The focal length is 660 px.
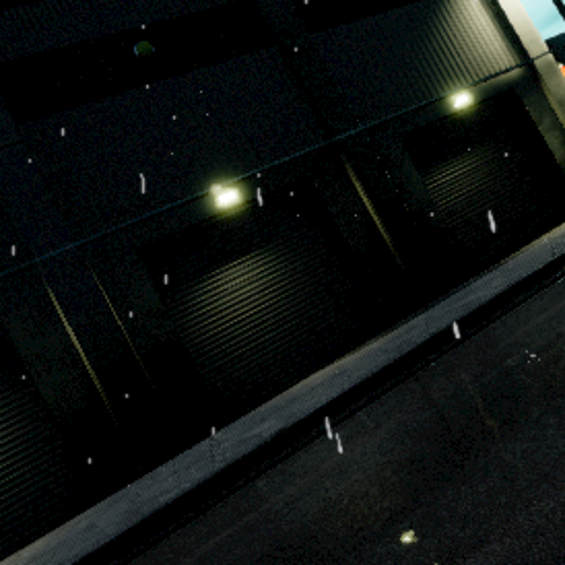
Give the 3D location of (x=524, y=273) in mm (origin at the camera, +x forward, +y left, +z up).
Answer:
(12129, -4506, 171)

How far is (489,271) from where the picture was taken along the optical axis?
16819 millimetres

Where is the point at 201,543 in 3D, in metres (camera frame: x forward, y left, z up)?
(6.74, 0.82, -2.65)

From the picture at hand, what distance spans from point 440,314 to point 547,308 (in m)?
4.00

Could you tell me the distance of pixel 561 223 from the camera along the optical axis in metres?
19.9

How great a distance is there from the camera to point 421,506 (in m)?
4.47

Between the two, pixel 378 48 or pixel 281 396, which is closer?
pixel 281 396

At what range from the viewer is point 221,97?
648 inches

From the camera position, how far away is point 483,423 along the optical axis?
217 inches

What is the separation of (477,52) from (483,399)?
16495 mm

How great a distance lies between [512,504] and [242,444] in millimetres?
6740

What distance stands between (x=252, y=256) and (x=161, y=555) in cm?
961

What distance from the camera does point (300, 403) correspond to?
11236 mm

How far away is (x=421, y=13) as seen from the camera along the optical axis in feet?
64.4

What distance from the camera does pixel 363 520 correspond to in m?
4.81

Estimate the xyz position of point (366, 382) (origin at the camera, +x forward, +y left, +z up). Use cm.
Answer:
(972, -124, -148)

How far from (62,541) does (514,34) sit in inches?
748

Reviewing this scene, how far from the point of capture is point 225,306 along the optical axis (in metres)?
15.5

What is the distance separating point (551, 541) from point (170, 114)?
1433 centimetres
